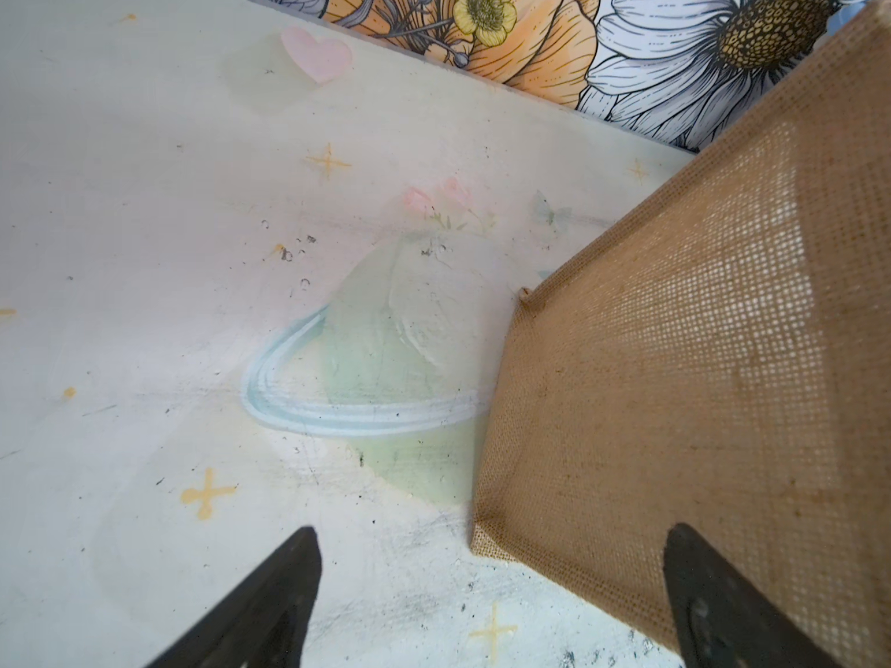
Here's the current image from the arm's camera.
Query: In gripper-forward terms, how far away is the canvas bag at (747, 371) from the tips?
Result: Approx. 44mm
Query: left/right + up/down from the gripper axis to the canvas bag at (747, 371)
Result: Right: 80mm and up: 21mm
